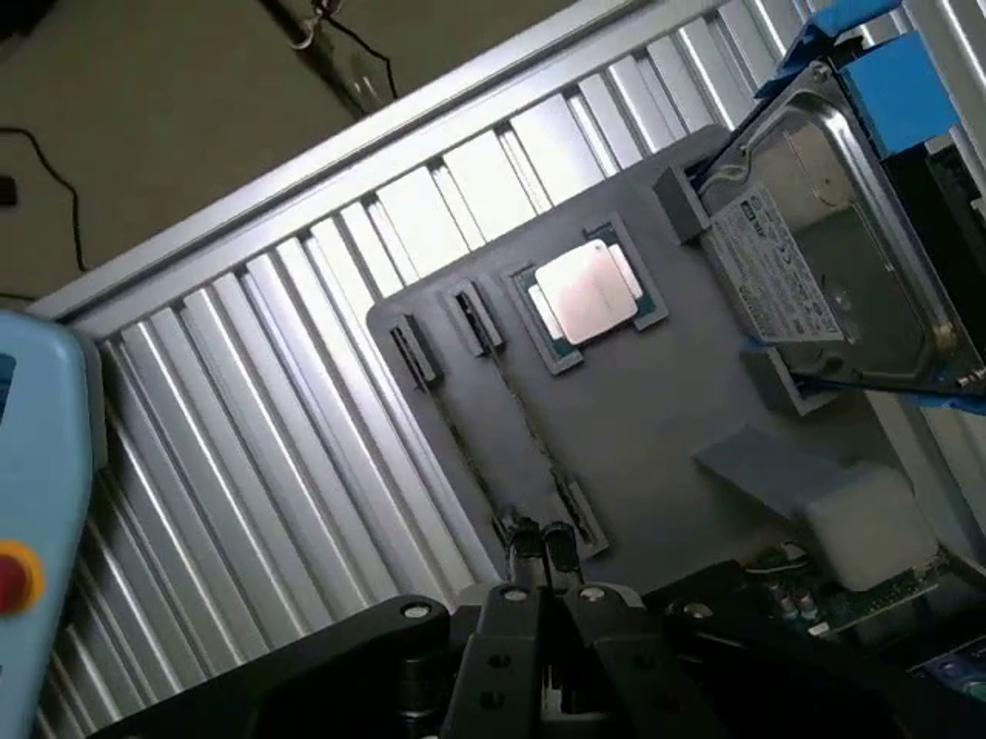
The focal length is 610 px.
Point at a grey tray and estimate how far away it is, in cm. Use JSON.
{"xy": [646, 448], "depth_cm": 30.5}
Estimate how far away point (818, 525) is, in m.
0.170
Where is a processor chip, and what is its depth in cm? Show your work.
Position in the image: (590, 293)
Edges: (562, 254), (602, 334)
Size in pixels = sqrt((602 - 562)^2 + (334 - 254)^2) = 89 px
True size: about 4.3 cm
Depth = focal length * true size / size in pixels = 610 * 4.3 / 89 = 29.5 cm
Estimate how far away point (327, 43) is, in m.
0.521
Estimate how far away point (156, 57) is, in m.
1.160
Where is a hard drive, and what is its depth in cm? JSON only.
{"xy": [817, 262], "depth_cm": 19.7}
